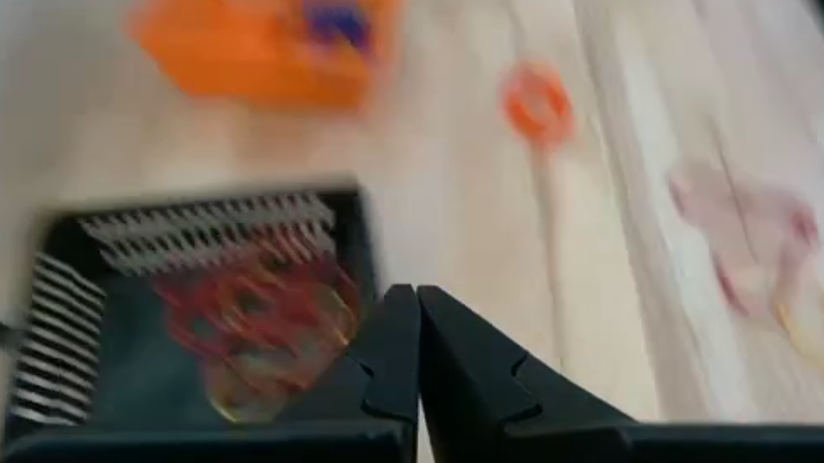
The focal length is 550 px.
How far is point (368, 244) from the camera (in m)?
0.259
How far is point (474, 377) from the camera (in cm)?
6.8
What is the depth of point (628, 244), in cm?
31.6
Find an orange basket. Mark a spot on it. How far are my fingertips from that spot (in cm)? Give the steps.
Where the fingertips would meet: at (412, 304), depth ≈ 11.0 cm
Orange basket: at (227, 27), depth ≈ 40.6 cm
Ahead = object depth - fingertip depth = 40.6 - 11.0 = 29.6 cm
Right of the fingertips ≈ -11.0 cm
Down from the fingertips ≈ -15.3 cm
Distance = √(ahead² + right² + down²) = √(29.6² + (-11.0)² + (-15.3)²) = 35.1 cm
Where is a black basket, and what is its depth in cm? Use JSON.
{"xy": [107, 374], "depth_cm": 27.0}
